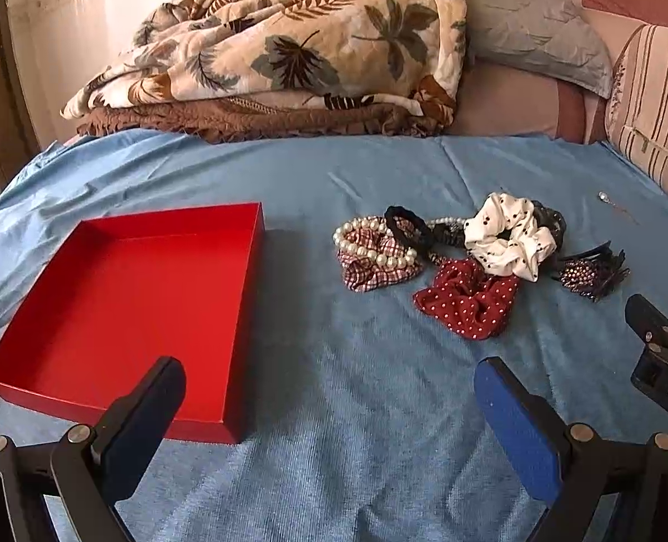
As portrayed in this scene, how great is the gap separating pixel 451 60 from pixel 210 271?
19.55 inches

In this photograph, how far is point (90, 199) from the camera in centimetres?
43.4

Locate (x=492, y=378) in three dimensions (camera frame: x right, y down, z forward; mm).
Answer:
(50, 35, 97)

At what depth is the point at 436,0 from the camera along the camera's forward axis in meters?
0.428

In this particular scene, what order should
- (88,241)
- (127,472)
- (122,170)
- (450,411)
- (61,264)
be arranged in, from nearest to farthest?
(127,472), (450,411), (61,264), (88,241), (122,170)

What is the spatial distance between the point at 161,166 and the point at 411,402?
1.729ft

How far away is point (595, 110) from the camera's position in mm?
539

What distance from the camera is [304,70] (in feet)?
1.589

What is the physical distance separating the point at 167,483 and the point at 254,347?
0.122 metres

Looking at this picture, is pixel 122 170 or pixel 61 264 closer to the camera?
pixel 61 264

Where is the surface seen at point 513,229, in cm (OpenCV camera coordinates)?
(16.1, -3.6, 27.3)

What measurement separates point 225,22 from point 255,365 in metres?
0.689

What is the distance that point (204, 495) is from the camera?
0.159 metres

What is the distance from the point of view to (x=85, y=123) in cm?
64.4

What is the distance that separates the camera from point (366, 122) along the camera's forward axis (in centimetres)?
56.5

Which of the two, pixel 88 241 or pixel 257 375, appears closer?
pixel 257 375

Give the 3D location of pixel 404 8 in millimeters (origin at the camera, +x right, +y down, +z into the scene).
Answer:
(121, -442, 440)

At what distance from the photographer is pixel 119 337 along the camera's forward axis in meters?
0.246

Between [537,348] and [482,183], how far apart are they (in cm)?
27.0

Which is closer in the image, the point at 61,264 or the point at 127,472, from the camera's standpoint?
the point at 127,472

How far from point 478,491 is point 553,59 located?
27.82 inches

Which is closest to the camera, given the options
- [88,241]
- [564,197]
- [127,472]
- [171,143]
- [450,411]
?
[127,472]

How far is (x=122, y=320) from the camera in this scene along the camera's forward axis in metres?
0.259
